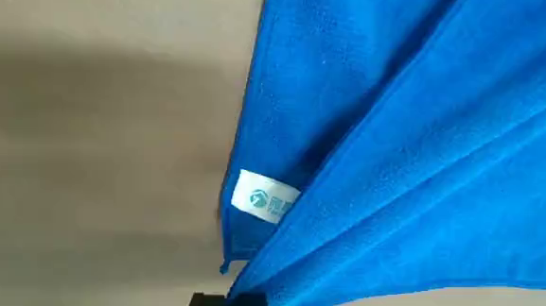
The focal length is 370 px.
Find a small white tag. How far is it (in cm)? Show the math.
Location: (267, 196)
Edge pixels: (235, 186), (288, 208)
Apparent size = √((288 − 235)² + (208 − 186)²) = 57 px
True size ≈ 3.1 cm
Distance = focal length × true size / apparent size = 370 × 3.1 / 57 = 20.1 cm
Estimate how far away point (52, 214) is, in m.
0.175
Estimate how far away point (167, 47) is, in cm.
15.4
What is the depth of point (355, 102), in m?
0.179
